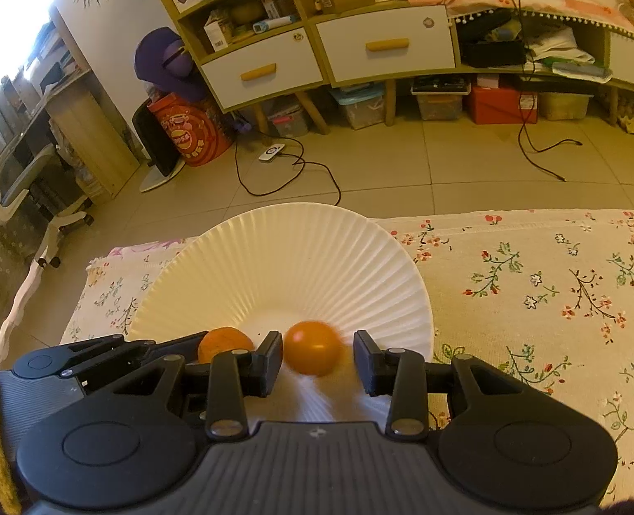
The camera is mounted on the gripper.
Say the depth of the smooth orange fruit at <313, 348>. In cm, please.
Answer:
13.6 centimetres
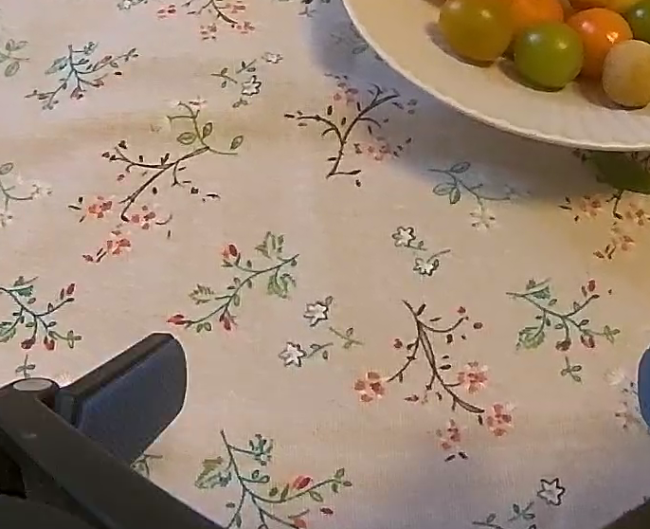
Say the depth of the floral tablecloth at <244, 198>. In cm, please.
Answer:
28.4 centimetres
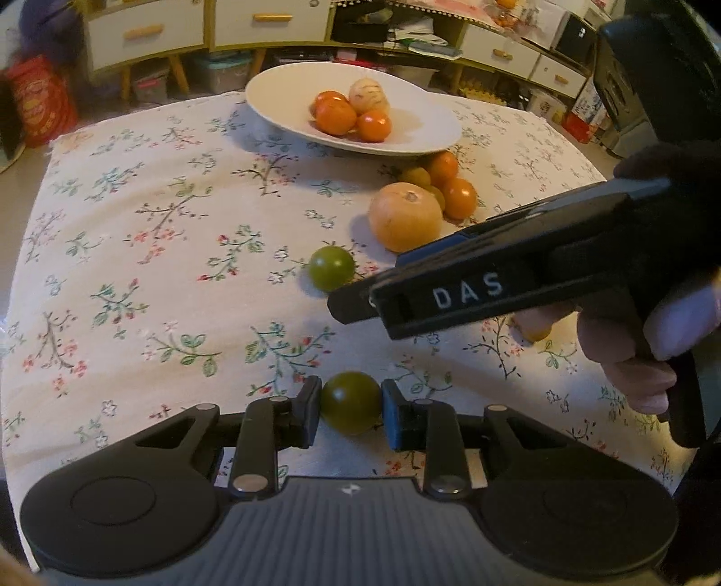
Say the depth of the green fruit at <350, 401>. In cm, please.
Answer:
13.5 centimetres
